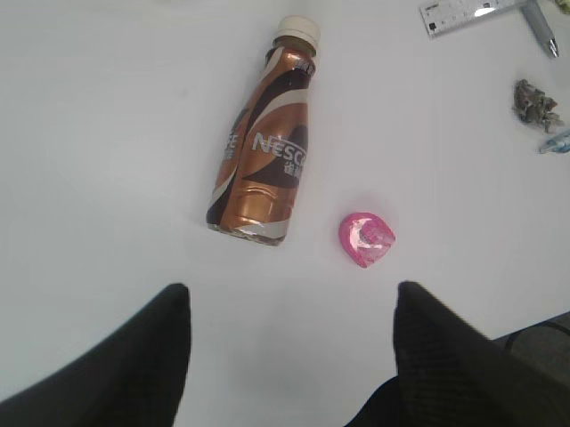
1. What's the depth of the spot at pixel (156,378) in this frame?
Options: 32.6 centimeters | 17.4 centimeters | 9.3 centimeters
9.3 centimeters
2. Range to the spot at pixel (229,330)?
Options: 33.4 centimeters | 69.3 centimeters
33.4 centimeters
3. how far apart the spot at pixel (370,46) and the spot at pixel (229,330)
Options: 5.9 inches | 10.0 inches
10.0 inches
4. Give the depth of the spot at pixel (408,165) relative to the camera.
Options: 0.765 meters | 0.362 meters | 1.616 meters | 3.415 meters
0.362 meters
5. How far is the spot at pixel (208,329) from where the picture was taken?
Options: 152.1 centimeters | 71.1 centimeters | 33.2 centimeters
33.2 centimeters
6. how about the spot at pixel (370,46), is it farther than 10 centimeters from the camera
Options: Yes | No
Yes
